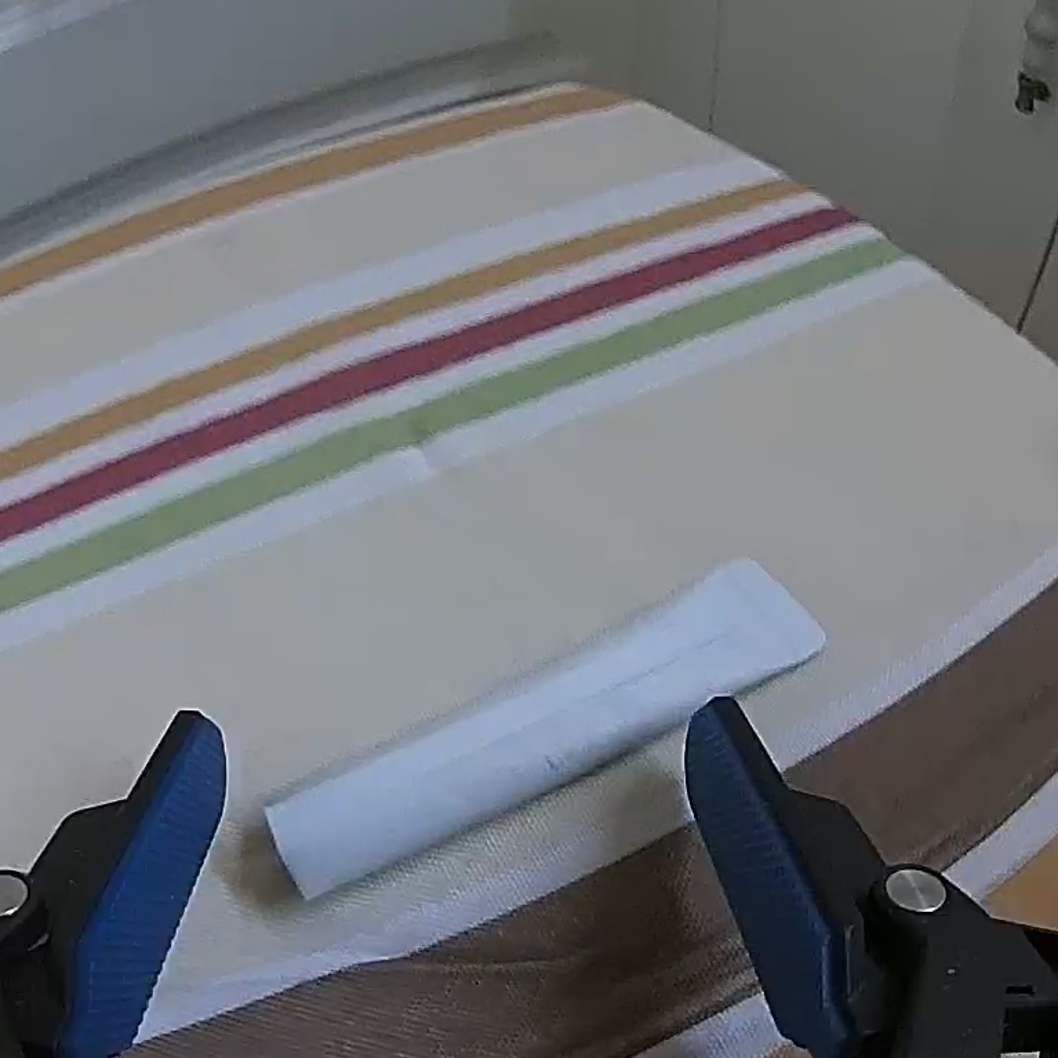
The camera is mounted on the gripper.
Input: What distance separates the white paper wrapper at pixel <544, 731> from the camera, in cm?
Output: 12.2 centimeters
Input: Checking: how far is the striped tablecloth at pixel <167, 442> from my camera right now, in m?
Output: 0.184 meters
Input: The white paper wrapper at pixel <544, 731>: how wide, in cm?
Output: 1.8 centimeters
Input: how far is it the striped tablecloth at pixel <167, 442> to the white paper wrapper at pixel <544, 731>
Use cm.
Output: 11.1 centimeters
